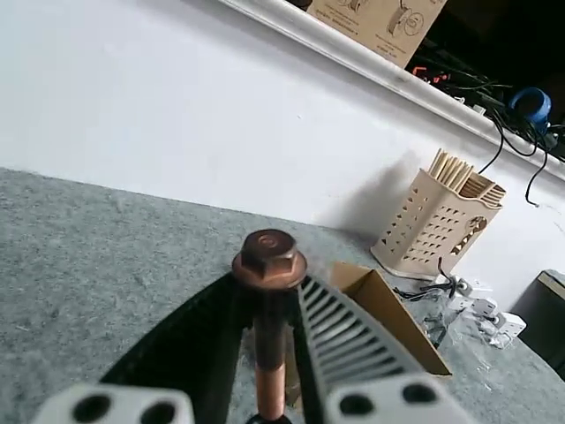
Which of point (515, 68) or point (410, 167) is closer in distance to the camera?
point (410, 167)

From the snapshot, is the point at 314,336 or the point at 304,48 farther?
the point at 304,48

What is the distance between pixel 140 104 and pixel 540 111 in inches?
26.93

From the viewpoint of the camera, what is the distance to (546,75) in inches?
32.62

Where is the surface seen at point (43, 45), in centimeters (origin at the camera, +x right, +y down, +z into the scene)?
(-22.0, -15.4, 36.8)

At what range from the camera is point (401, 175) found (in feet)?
2.171

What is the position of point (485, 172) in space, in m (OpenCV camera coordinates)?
(0.356, -0.069, 0.698)

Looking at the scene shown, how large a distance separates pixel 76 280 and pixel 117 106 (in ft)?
0.634

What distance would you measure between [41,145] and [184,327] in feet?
1.310

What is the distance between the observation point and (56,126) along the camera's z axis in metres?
0.411

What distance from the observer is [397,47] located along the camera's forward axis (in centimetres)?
52.4

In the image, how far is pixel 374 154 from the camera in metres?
0.613

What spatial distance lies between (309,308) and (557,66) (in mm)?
973

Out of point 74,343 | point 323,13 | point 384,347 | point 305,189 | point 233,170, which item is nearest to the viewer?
point 384,347

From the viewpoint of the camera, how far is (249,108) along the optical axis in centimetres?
48.6

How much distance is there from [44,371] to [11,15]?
0.986ft

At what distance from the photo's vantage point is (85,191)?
1.451 feet

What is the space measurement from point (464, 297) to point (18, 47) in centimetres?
58.1

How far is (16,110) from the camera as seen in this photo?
0.388 m

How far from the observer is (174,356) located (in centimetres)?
9.1

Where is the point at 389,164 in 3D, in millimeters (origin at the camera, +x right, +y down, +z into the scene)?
(173, -76, 637)

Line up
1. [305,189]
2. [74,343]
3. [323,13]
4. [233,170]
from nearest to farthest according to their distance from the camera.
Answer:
[74,343] → [323,13] → [233,170] → [305,189]

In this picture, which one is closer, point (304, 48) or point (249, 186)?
point (304, 48)
